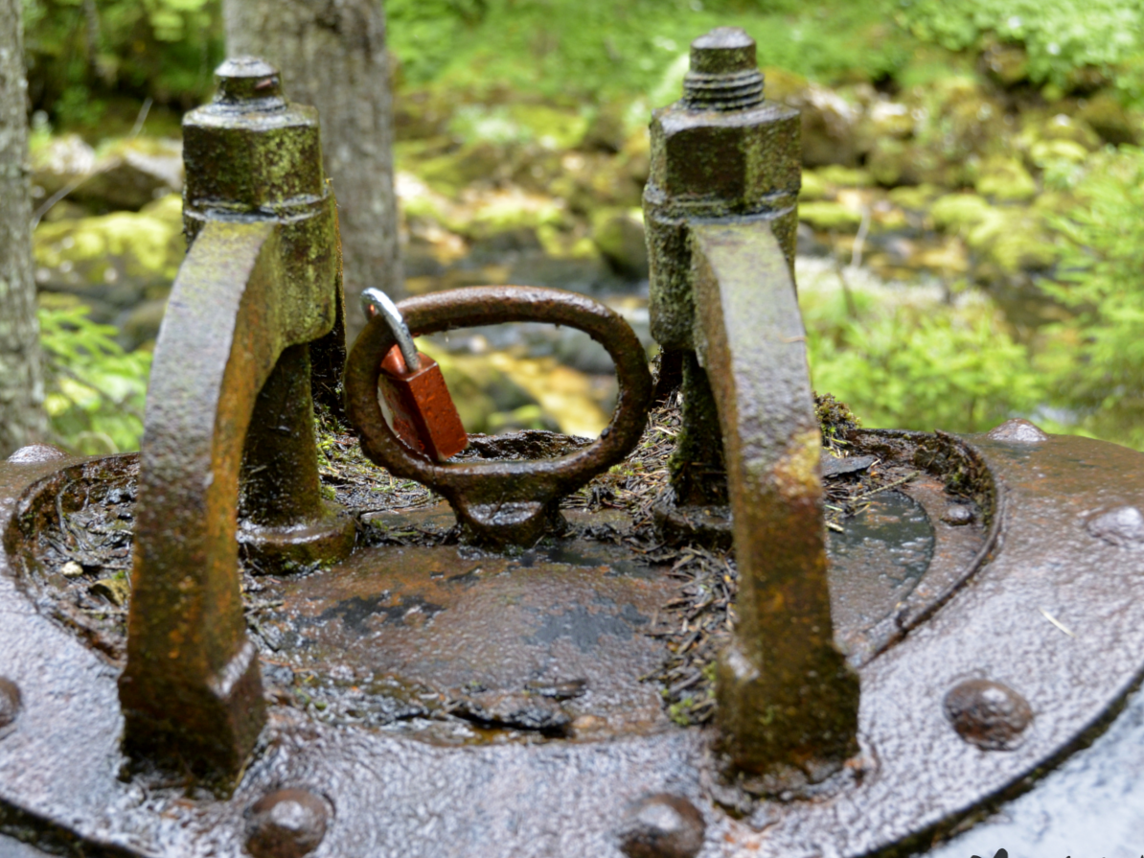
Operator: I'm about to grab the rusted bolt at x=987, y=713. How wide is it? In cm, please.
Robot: The true width of the rusted bolt at x=987, y=713 is 2.8 cm.
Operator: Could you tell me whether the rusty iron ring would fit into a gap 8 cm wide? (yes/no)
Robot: no
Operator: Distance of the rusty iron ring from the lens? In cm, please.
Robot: The picture puts the rusty iron ring at a depth of 68.2 cm.
